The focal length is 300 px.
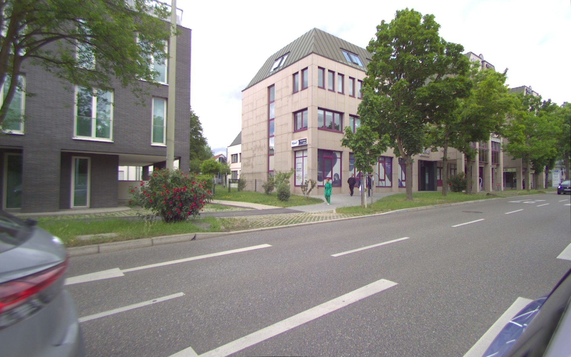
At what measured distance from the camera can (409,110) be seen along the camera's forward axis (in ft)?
59.9

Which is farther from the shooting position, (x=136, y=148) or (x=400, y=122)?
(x=400, y=122)

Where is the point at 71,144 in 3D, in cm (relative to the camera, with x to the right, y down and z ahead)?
(-1021, -144, 1436)

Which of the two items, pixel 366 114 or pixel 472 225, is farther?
pixel 366 114

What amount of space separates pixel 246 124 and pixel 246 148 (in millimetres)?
2557

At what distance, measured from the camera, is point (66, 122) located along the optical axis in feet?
46.7

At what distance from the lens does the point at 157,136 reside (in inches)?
668

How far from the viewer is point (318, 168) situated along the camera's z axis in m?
24.2

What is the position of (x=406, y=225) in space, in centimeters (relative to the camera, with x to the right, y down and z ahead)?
(397, 154, 935)

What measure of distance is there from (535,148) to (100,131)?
3832cm

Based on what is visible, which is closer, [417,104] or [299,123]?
[417,104]

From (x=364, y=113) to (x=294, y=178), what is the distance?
11653mm

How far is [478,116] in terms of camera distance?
21791 millimetres

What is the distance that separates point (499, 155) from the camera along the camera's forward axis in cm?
3764

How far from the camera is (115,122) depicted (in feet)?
50.8

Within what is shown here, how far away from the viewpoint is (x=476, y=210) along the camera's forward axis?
45.9ft

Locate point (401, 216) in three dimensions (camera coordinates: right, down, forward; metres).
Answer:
(4.74, 1.58, 11.73)

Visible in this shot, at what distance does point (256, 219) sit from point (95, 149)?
978cm

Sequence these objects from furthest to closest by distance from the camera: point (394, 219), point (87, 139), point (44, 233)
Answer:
point (87, 139), point (394, 219), point (44, 233)

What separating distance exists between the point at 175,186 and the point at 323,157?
1756 centimetres

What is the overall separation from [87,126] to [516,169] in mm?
52483

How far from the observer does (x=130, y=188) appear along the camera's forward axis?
854 centimetres

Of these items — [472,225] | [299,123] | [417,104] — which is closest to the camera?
[472,225]
